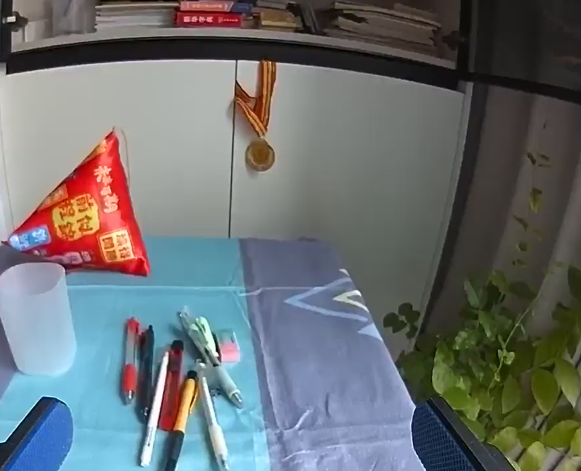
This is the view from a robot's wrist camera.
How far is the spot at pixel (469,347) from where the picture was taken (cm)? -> Looking through the camera, the spot at pixel (469,347) is about 57.9 cm away.
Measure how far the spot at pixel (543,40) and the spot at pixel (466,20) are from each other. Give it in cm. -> The actual distance between the spot at pixel (543,40) and the spot at pixel (466,20) is close to 23.4 cm.
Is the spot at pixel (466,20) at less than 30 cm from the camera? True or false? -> false
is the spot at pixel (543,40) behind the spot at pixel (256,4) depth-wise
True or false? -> false
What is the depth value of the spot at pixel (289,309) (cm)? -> The spot at pixel (289,309) is at a depth of 49.6 cm.
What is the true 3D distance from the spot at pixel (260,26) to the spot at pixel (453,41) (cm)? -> The distance separating the spot at pixel (260,26) and the spot at pixel (453,41) is roughly 45.1 cm.
